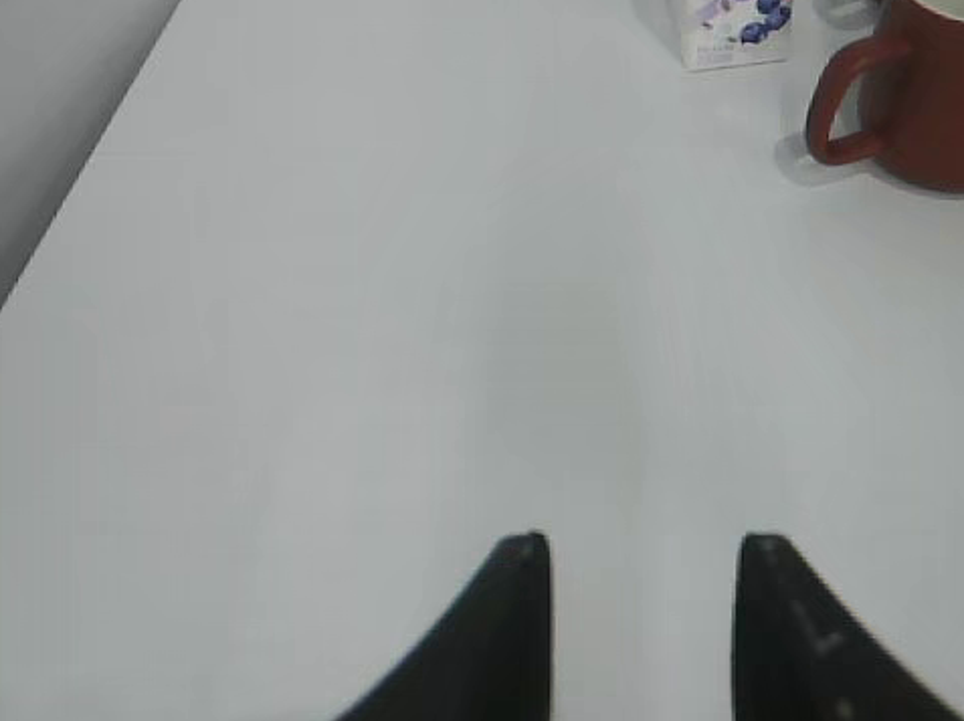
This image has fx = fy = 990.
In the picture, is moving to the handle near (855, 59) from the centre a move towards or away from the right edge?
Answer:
towards
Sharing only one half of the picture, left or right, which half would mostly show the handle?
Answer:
right
